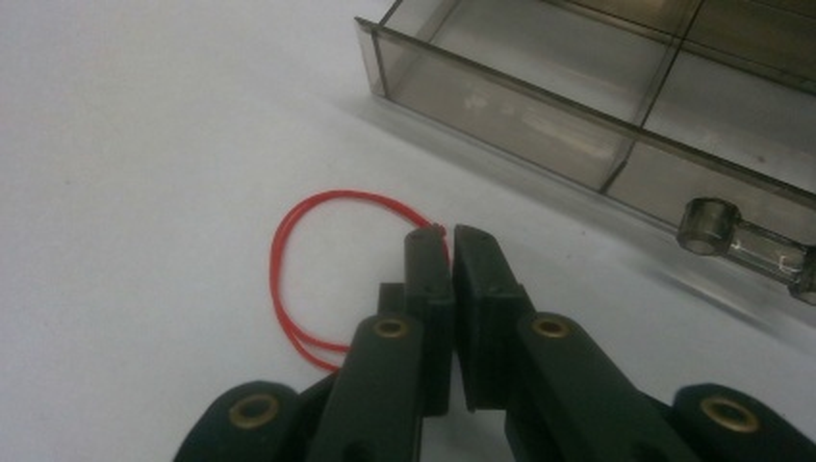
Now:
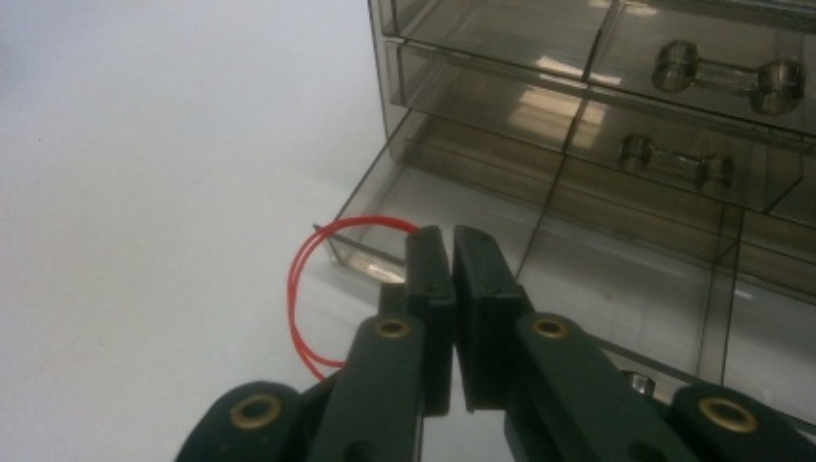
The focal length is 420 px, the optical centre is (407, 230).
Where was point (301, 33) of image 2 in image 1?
out of view
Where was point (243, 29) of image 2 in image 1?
out of view
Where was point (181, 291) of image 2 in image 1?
[171, 122]
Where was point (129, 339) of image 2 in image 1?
[103, 178]
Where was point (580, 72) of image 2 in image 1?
out of view
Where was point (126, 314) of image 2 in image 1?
[98, 147]
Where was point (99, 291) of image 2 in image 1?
[63, 117]
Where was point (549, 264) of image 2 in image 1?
[679, 113]
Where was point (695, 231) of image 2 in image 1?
out of view
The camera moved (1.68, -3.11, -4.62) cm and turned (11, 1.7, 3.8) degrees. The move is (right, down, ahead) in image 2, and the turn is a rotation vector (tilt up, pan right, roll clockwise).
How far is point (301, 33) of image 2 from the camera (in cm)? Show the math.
Match in image 1: out of view, so can't triangulate
Depth by eye ≈ 29.5 cm
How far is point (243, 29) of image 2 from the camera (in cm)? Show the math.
Match in image 1: out of view, so can't triangulate
Depth by eye ≈ 30.2 cm
